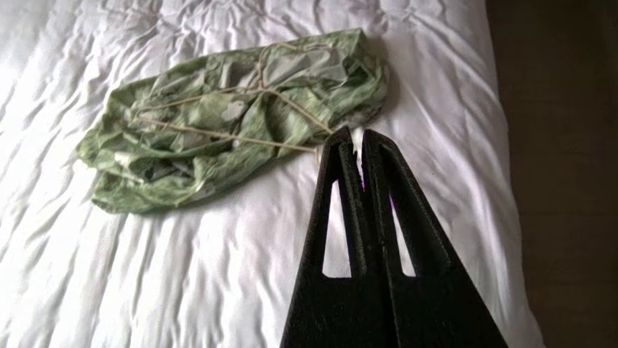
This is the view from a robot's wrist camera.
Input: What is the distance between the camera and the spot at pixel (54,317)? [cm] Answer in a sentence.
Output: The spot at pixel (54,317) sits about 67.3 centimetres away.
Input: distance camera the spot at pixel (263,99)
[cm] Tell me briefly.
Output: Somewhere near 75.9 centimetres.
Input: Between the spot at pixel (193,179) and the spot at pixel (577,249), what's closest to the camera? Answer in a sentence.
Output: The spot at pixel (193,179) is the nearer one.
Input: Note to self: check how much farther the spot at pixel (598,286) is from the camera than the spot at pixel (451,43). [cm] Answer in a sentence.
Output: The spot at pixel (598,286) is 29.9 centimetres farther back.
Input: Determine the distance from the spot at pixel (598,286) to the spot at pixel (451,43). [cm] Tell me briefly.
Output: Roughly 80.3 centimetres in a straight line.
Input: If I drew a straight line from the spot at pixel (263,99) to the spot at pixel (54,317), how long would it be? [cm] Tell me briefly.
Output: About 47.0 centimetres apart.
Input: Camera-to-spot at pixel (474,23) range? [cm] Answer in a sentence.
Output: It's roughly 86.2 centimetres from the lens.
